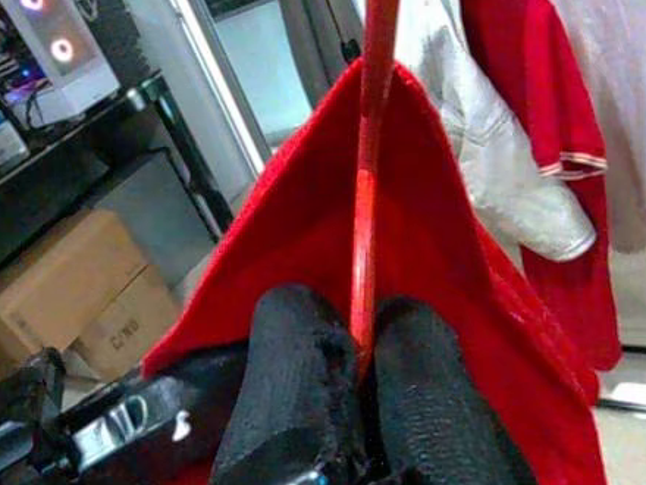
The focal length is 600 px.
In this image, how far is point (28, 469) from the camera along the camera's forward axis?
13.1 centimetres

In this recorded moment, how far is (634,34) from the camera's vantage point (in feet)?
2.193

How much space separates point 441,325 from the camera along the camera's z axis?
0.084 meters

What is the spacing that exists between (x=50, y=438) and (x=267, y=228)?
0.078 metres

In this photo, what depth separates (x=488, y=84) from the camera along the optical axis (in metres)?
0.711

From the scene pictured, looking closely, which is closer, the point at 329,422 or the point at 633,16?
the point at 329,422

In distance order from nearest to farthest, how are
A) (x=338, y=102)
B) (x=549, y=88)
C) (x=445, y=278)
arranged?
(x=338, y=102)
(x=445, y=278)
(x=549, y=88)

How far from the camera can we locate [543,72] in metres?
0.639

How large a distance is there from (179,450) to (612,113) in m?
0.747

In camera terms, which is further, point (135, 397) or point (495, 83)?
point (495, 83)

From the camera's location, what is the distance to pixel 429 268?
0.116 meters

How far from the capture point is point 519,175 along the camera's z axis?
738 millimetres

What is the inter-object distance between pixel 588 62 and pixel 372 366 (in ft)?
2.527

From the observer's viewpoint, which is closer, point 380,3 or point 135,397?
point 380,3

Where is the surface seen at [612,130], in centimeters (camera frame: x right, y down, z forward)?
(35.9, -13.9, 75.1)

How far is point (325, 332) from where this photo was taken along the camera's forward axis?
7.4cm

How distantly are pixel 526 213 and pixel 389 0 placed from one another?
2.418 ft

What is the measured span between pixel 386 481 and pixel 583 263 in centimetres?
82.1

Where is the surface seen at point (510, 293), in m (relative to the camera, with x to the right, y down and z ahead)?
(0.040, 0.011, 0.128)

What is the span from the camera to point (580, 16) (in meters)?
0.721

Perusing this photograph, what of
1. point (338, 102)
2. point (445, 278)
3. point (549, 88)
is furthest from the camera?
point (549, 88)

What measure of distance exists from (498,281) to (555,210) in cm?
67.3

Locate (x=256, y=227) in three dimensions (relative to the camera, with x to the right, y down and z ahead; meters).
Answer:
(-0.012, -0.003, 0.104)
